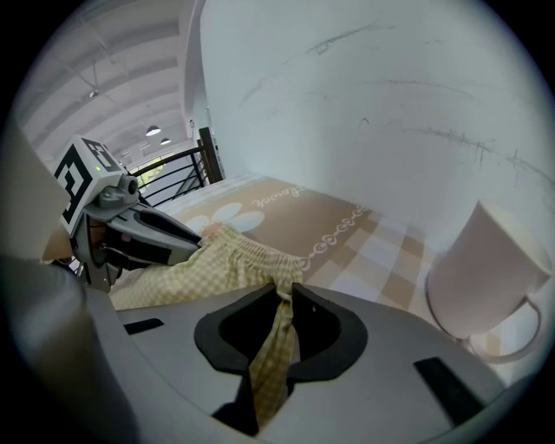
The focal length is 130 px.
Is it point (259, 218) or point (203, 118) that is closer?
point (259, 218)

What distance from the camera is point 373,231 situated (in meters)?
0.16

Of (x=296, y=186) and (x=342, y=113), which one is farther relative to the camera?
(x=296, y=186)

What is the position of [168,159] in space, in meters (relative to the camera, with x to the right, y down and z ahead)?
(-1.594, -0.886, 1.406)

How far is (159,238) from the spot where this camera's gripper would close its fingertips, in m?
0.12

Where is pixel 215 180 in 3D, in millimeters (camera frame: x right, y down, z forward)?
(-1096, -681, 1991)

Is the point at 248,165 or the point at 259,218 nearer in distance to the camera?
the point at 259,218

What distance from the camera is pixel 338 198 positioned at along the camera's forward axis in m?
0.24

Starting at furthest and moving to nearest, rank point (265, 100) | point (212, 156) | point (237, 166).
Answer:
point (212, 156) > point (237, 166) > point (265, 100)

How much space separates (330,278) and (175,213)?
40.1cm

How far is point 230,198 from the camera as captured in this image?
32.8 centimetres

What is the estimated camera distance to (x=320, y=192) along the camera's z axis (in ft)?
0.90

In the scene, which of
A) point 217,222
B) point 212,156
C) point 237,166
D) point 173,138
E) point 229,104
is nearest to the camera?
point 217,222

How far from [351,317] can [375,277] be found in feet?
0.26

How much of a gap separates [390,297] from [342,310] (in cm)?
7.3

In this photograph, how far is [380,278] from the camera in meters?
0.10

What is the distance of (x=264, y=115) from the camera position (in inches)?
12.23

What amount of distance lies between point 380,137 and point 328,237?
16.0cm

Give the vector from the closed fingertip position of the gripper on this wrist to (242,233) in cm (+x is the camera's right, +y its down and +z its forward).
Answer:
(-5.3, -3.4, 9.0)

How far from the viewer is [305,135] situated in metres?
0.24

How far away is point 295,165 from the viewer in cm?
30.8

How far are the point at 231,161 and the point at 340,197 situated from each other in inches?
28.02

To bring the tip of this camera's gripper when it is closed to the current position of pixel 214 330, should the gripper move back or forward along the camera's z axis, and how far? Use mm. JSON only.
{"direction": "back", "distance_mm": 60}

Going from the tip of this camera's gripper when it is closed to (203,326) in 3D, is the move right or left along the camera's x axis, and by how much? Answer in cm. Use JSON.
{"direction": "left", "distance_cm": 3.1}

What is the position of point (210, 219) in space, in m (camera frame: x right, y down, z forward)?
(-0.145, -0.004, 0.248)

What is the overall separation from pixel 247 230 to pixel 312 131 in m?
0.22

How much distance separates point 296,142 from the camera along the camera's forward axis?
10.66 inches
